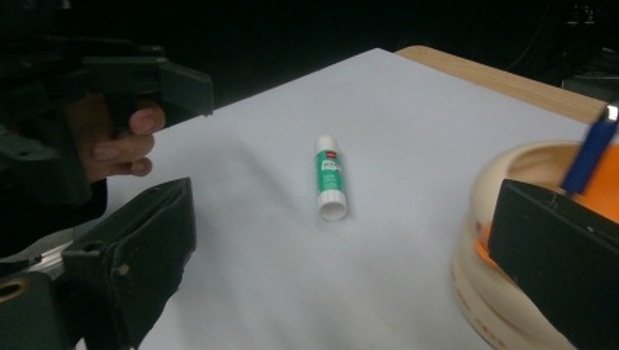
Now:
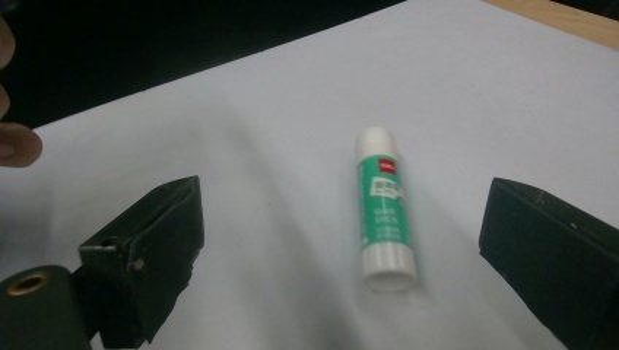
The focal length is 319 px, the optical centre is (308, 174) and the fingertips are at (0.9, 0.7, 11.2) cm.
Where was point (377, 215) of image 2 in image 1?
[325, 178]
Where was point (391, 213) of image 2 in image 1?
[333, 177]
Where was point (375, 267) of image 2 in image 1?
[324, 202]
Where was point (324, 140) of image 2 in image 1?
[295, 148]
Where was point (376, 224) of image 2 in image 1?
[324, 182]
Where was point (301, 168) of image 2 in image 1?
[281, 165]
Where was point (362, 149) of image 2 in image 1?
[317, 148]
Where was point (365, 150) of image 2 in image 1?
[319, 148]
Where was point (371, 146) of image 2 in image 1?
[322, 146]
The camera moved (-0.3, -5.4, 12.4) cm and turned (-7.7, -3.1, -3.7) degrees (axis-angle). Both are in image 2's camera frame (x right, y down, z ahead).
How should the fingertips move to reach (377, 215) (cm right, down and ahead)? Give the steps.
Same point in image 1: (325, 178)
Lens distortion: small
Without the rotation = (325, 178) rotated by (7.7, 3.1, 3.7) degrees = (344, 137)
Disparity in y = 137 − 215 = -78 px
Pixels from centre = 137 − 174 = -37 px
Depth = (focal length × move down − pixels from centre × move ahead) / disparity = (319 × (-5.4) − (-37) × 12.4) / (-78) = (-1722.6 − (-458.8)) / (-78) = -1263.8 / (-78) = 16.2 cm
Right of the camera = (x − centre x) × depth / focal length = (377 − 308) × 16.2 / 319 = 3.5 cm
Down from the camera = (y − centre y) × depth / focal length = (215 − 174) × 16.2 / 319 = 2.1 cm
Offset = (right, down, depth) − fingertips = (3.5, 2.1, 16.2) − (0.9, 0.7, 11.2) = (2.6, 1.4, 5.0) cm
Between the fingers? no
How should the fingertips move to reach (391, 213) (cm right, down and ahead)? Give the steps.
Same point in image 1: (333, 177)
Lens distortion: small
Without the rotation = (333, 177) rotated by (7.7, 3.1, 3.7) degrees = (352, 136)
Disparity in y = 136 − 213 = -77 px
Pixels from centre = 136 − 174 = -38 px
Depth = (focal length × move down − pixels from centre × move ahead) / disparity = (319 × (-5.4) − (-38) × 12.4) / (-77) = (-1722.6 − (-471.2)) / (-77) = -1251.4 / (-77) = 16.3 cm
Right of the camera = (x − centre x) × depth / focal length = (391 − 308) × 16.3 / 319 = 4.2 cm
Down from the camera = (y − centre y) × depth / focal length = (213 − 174) × 16.3 / 319 = 2.0 cm
Offset = (right, down, depth) − fingertips = (4.2, 2.0, 16.3) − (0.9, 0.7, 11.2) = (3.3, 1.3, 5.1) cm
Between the fingers? no
